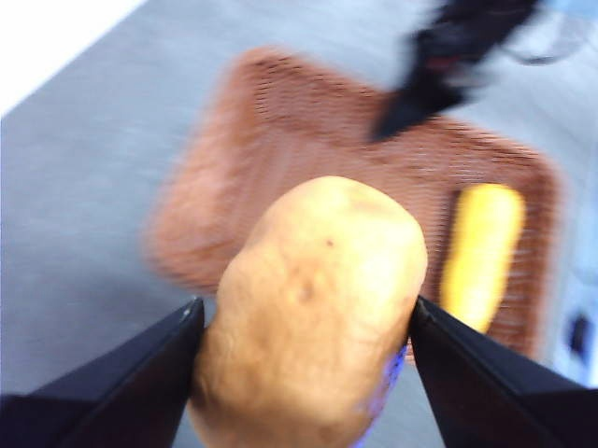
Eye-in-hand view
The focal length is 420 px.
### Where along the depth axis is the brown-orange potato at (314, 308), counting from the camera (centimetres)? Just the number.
10.2

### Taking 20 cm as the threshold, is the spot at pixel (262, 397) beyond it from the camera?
No.

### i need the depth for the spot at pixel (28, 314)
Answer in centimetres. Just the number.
45.6

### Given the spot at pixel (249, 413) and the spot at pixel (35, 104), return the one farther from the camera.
spot at pixel (35, 104)

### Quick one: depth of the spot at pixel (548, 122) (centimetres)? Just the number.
56.7

